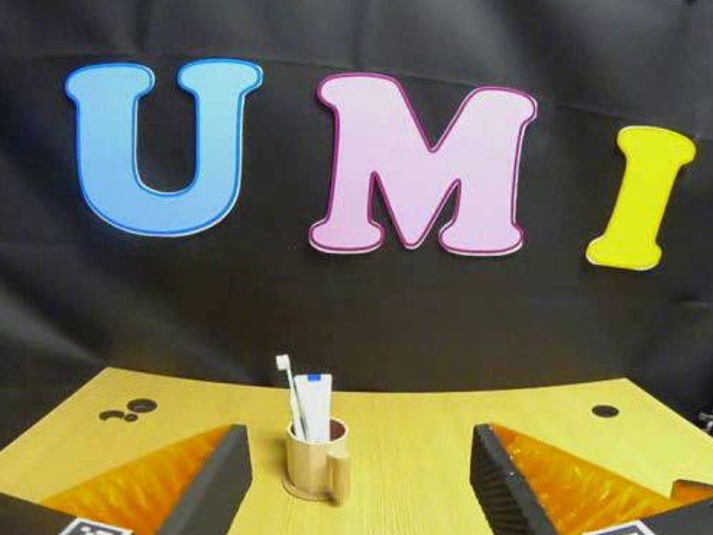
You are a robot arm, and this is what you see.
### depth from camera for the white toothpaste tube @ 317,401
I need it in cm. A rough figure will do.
56 cm

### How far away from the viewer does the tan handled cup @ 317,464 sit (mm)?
550 mm

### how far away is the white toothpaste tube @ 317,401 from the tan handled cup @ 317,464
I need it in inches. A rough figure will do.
4 in

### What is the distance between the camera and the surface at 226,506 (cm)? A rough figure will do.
12 cm

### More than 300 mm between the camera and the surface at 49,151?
yes

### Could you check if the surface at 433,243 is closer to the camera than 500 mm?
no

